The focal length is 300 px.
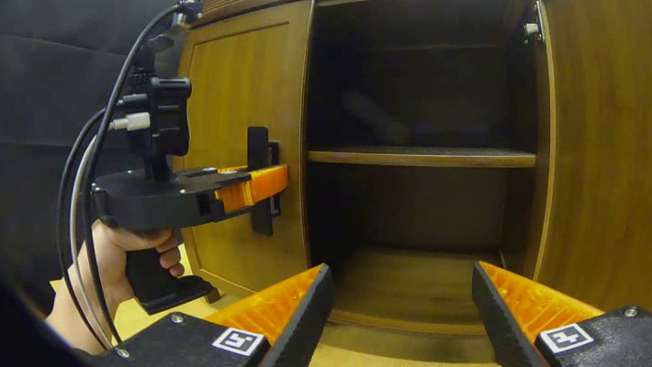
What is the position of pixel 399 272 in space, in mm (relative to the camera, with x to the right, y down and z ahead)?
(132, 204, 547)

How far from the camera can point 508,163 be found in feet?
0.822

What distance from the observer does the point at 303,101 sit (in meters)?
0.342

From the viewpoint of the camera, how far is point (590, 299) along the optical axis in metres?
0.128

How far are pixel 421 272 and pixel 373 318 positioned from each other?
190 millimetres

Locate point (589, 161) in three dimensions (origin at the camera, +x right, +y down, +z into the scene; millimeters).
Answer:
(183, -10, 146)

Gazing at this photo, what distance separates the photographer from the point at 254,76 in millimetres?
372

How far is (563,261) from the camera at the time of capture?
182mm

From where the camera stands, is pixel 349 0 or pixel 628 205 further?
pixel 349 0

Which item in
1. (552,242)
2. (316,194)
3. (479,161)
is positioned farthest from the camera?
(316,194)

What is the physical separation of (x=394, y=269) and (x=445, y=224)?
178 millimetres

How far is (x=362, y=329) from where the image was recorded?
0.481 meters

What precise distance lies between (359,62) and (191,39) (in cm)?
37.2

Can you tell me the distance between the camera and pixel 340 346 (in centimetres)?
43.6

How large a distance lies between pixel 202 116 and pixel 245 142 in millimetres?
107

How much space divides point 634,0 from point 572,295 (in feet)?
0.791

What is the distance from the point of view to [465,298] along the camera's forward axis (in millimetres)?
411

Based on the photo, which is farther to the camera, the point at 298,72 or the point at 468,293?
the point at 468,293

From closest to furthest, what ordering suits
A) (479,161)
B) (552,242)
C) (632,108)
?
(632,108)
(552,242)
(479,161)

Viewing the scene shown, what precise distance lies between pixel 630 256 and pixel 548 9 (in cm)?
25.5

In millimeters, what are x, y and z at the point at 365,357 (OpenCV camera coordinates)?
(39, 325, 401)

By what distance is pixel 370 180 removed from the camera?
689mm

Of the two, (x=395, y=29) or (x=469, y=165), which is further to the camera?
(x=395, y=29)
